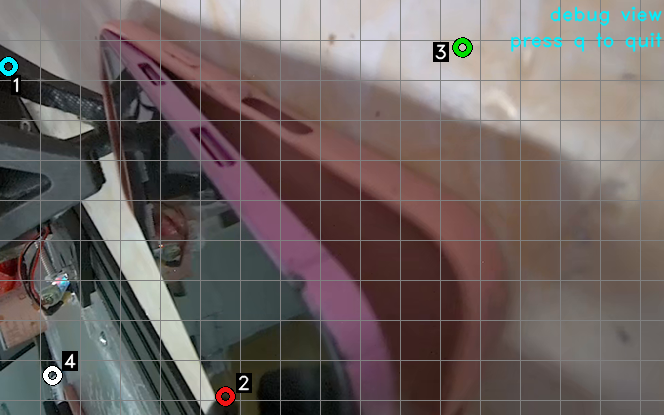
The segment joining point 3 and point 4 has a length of 0.790 meters.
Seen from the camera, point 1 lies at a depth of 0.164 meters.
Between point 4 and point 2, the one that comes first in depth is point 2.
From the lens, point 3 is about 0.068 meters away.
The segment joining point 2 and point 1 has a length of 0.150 meters.
